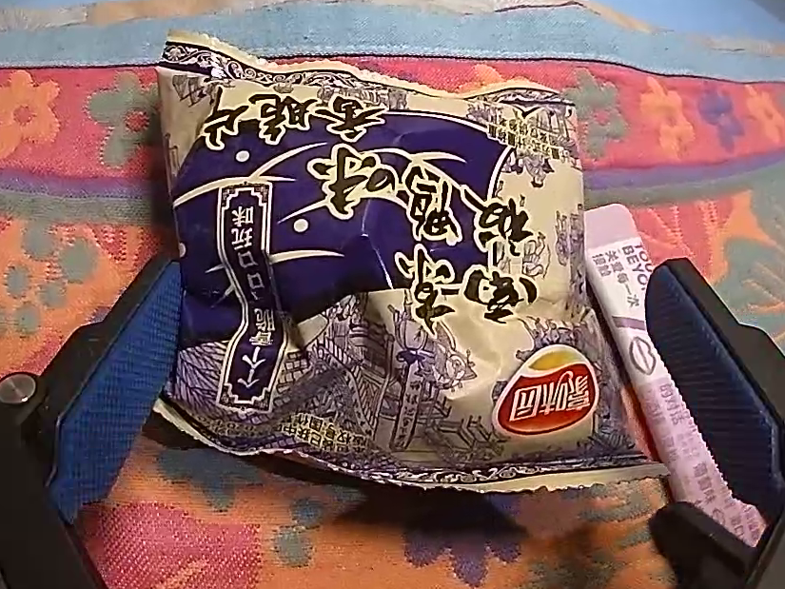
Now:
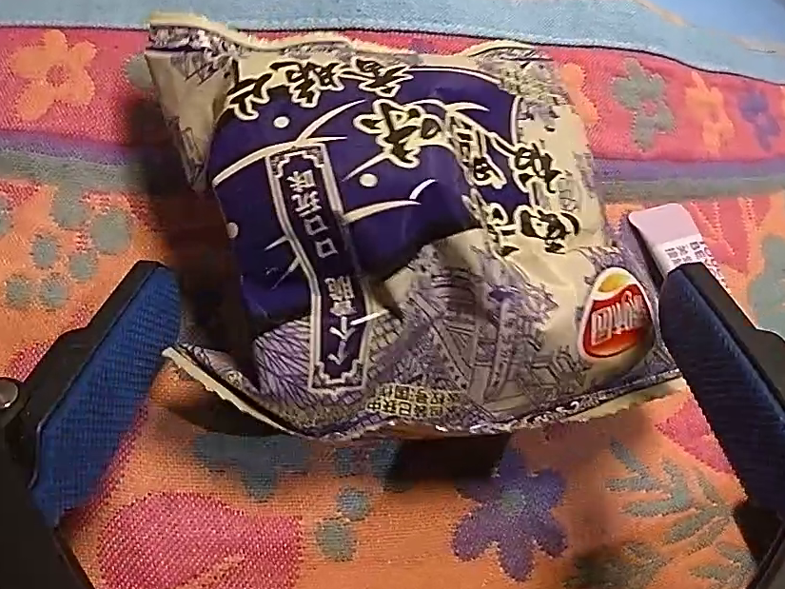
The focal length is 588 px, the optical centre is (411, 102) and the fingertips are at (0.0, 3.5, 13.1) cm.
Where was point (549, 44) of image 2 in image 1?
[496, 58]
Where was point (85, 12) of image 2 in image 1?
[48, 52]
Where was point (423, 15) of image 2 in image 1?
[369, 39]
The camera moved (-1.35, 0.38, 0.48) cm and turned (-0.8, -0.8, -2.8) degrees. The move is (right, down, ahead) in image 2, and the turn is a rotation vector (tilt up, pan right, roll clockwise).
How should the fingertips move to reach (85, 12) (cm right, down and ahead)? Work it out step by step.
Same point in image 1: (48, 52)
Lens distortion: too large to triangulate
Depth by eye ≈ 16.4 cm
Right of the camera ≈ -10.3 cm
Down from the camera ≈ -2.8 cm
Offset = (right, down, depth) - fingertips = (-10.3, -2.8, 16.4) - (0.0, 3.5, 13.1) = (-10.3, -6.3, 3.3) cm
Would closing now pinch that exact spot? no
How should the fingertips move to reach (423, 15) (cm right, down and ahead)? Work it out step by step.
Same point in image 1: (369, 39)
Lens distortion: small
Corrected for the turn = (369, 39) rotated by (0.8, 0.8, 2.8) degrees = (381, 29)
Parallax in x = 381 - 423 = -42 px
Pixels from centre = 381 - 411 = -30 px
Depth = (focal length · move right - pixels from centre · move ahead) / parallax = (588 · (-1.35) - (-30) · 0.48) / (-42) = (-793.8 - (-14.4)) / (-42) = -779.4 / (-42) = 18.6 cm
Right of the camera = (x - centre x) · depth / focal length = (423 - 411) · 18.6 / 588 = 0.4 cm
Down from the camera = (y - centre y) · depth / focal length = (15 - 102) · 18.6 / 588 = -2.8 cm
Offset = (right, down, depth) - fingertips = (0.4, -2.8, 18.6) - (0.0, 3.5, 13.1) = (0.4, -6.3, 5.5) cm
Would closing now pinch that exact spot? no
